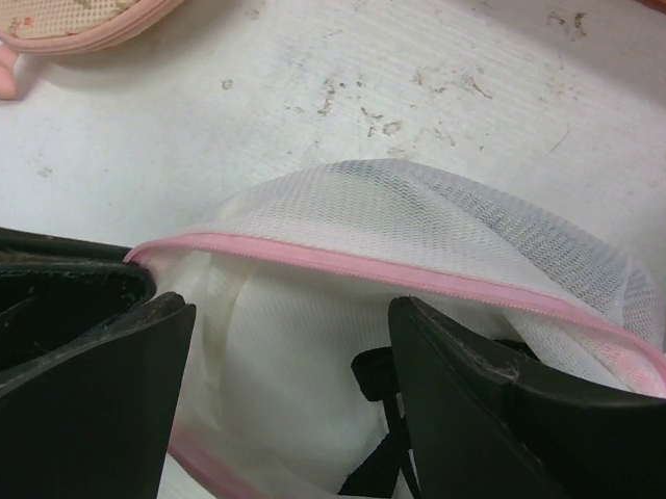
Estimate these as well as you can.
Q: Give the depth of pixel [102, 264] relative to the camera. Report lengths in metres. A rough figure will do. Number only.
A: 0.14
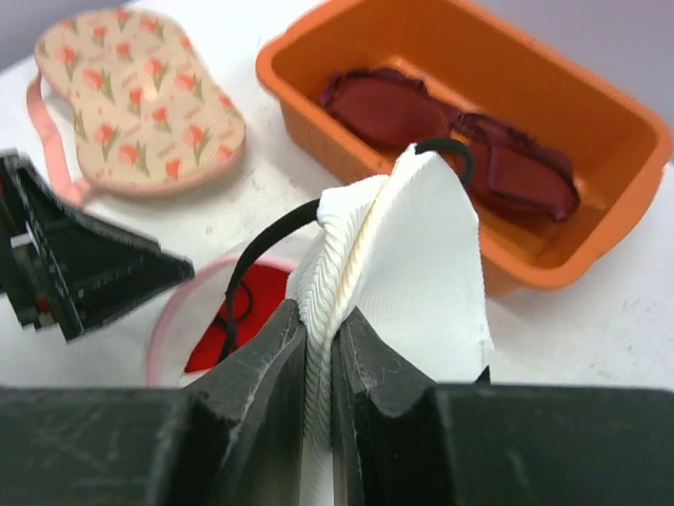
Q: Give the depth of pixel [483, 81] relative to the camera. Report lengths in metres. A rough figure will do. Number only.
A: 0.58
